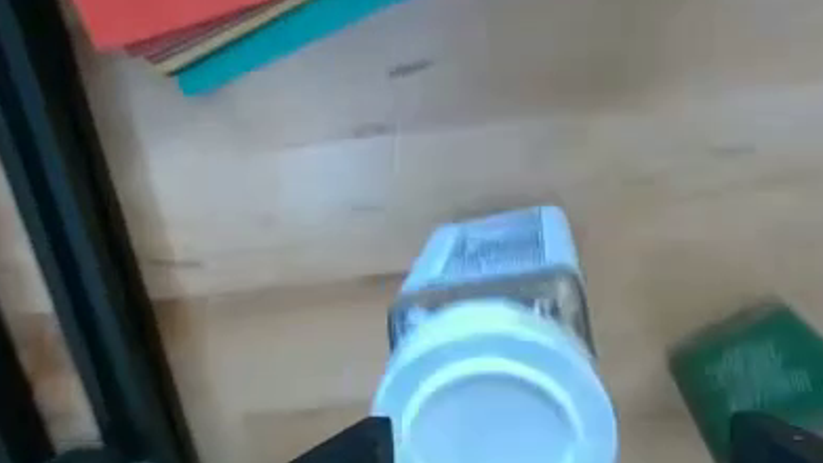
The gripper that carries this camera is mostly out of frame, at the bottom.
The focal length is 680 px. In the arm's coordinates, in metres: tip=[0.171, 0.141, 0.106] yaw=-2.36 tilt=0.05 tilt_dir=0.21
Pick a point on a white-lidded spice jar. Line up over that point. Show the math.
White-lidded spice jar: at (491, 438)
Where the gripper would land: (552, 420)
Offset right in the picture ~ -0.011 m
Offset up in the picture ~ -0.004 m
Picture right, in the arm's axes = (cos(yaw), sin(yaw)) = (cos(-2.36), sin(-2.36)) = (-0.710, -0.704)
Picture up, in the arm's axes = (-sin(yaw), cos(yaw)) = (0.704, -0.710)
Move = offset right * picture right + offset up * picture up = -0.011 * (-0.710, -0.704) + (-0.004) * (0.704, -0.710) = (0.005, 0.011) m
Goal = tip + move = (0.171, 0.141) + (0.005, 0.011) = (0.176, 0.152) m
Length of the move = sqrt(0.005**2 + 0.011**2) = 0.012 m
Already lined up (within 0.02 m)? 0.012 < 0.02, so yes
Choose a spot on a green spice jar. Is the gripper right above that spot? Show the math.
Green spice jar: at (786, 381)
Where the gripper would land: (552, 420)
Offset right in the picture ~ 0.062 m
Offset up in the picture ~ -0.016 m, ignoring height (the point only appears above the landing spot because of the viewpoint)
Picture right, in the arm's axes = (cos(yaw), sin(yaw)) = (cos(-2.36), sin(-2.36)) = (-0.710, -0.704)
Picture up, in the arm's axes = (-sin(yaw), cos(yaw)) = (0.704, -0.710)
Move = offset right * picture right + offset up * picture up = 0.062 * (-0.710, -0.704) + (-0.016) * (0.704, -0.710) = (-0.055, -0.032) m
Goal = tip + move = (0.171, 0.141) + (-0.055, -0.032) = (0.116, 0.109) m
Length of the move = sqrt((-0.055)**2 + (-0.032)**2) = 0.064 m
Lined up (within 0.02 m)? 0.064 >= 0.02, so no
